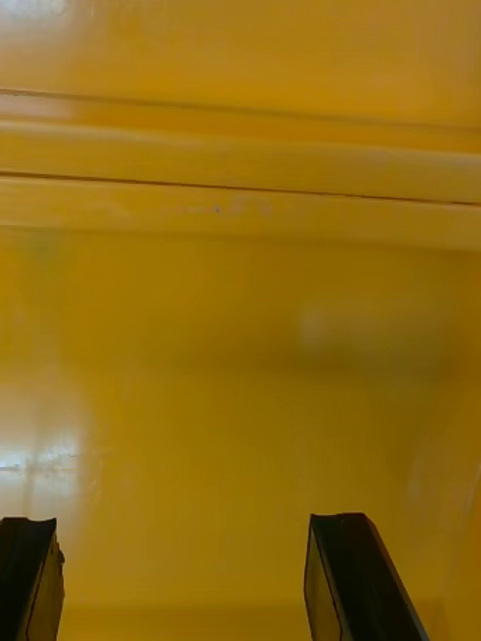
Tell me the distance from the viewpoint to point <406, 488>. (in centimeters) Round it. 31 centimeters
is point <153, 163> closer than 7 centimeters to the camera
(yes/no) no
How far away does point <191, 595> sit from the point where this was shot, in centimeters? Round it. 32 centimeters
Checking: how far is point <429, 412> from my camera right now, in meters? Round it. 0.29 meters
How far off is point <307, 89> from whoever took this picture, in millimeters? 216 millimeters
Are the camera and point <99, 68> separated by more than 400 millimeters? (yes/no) no
